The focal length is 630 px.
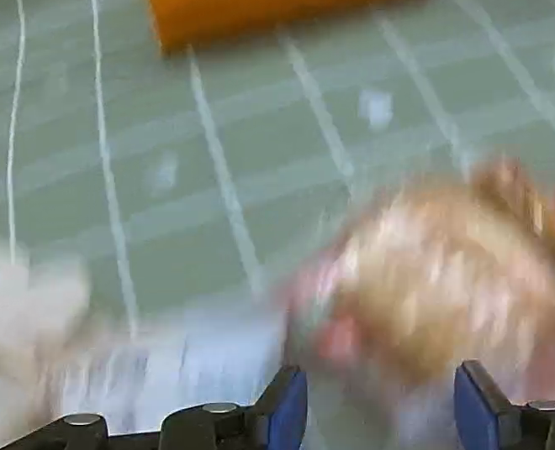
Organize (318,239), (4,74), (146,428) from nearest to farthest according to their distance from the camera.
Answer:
(146,428) < (318,239) < (4,74)

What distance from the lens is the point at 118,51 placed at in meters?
0.297

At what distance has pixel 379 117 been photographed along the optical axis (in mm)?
248

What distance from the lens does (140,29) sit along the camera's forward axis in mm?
305

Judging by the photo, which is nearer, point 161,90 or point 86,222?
point 86,222

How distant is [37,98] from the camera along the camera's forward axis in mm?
286

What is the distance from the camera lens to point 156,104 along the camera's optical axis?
0.270 m

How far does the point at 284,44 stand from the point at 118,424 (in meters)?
0.184

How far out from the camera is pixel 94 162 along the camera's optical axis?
0.255 meters

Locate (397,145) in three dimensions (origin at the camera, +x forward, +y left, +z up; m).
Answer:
(0.239, -0.046, 0.031)

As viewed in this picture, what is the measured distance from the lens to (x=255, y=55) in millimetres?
279

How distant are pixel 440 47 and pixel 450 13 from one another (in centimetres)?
2.7

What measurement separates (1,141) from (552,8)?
27.3cm

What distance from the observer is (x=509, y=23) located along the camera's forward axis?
27.4 centimetres

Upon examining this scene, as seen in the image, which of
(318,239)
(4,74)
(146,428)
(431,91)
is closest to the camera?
(146,428)

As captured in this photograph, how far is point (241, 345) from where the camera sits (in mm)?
182

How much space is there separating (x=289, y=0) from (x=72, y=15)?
4.97 inches

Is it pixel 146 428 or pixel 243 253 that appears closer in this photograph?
pixel 146 428

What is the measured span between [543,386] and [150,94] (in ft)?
0.661

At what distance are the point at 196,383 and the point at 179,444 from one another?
0.088 meters

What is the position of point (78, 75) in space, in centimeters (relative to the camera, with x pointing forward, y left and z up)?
(29.1, 9.8, 7.2)

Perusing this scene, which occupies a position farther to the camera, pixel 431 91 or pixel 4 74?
pixel 4 74

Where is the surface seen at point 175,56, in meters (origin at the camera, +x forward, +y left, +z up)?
(0.287, 0.049, 0.079)
